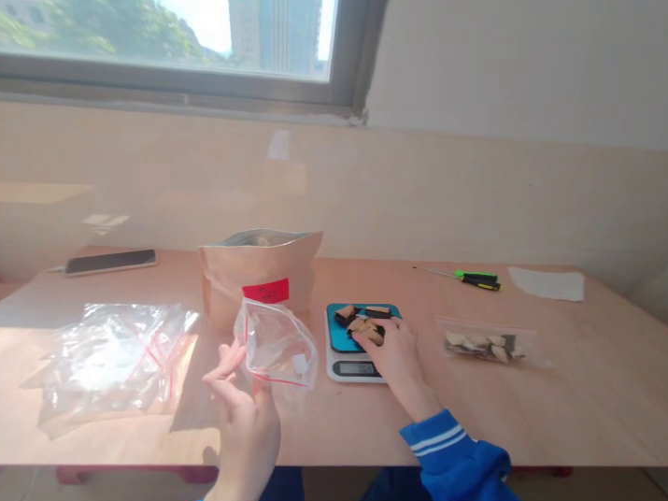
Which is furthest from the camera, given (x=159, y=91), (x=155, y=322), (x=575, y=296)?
(x=575, y=296)

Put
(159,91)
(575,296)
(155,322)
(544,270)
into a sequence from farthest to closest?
(544,270)
(575,296)
(159,91)
(155,322)

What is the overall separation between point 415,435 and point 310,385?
4.94 inches

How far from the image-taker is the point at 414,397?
313 mm

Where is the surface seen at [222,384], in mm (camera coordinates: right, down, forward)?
(-96, 153, 244)

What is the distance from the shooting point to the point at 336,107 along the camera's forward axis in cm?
53.5

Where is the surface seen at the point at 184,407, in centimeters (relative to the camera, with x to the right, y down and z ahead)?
(-18.4, 25.8, 34.6)

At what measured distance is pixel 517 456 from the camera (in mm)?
333

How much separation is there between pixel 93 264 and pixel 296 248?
500 millimetres

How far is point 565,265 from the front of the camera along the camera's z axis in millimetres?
768

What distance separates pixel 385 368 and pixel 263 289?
209mm

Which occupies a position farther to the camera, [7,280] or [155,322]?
[7,280]

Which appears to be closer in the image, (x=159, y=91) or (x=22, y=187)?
(x=159, y=91)

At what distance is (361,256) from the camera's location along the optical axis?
0.751 metres

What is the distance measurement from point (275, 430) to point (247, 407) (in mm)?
36

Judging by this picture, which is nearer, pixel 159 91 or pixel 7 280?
pixel 159 91

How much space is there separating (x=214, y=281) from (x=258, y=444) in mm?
252

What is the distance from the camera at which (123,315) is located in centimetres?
43.7

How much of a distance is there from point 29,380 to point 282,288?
13.86 inches

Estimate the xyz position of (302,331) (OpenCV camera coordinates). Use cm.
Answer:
(-3.4, 11.3, 30.3)

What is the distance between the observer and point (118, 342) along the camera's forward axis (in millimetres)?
397

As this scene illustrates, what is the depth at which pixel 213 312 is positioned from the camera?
0.438 meters

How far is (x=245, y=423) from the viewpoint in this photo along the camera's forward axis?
9.11 inches
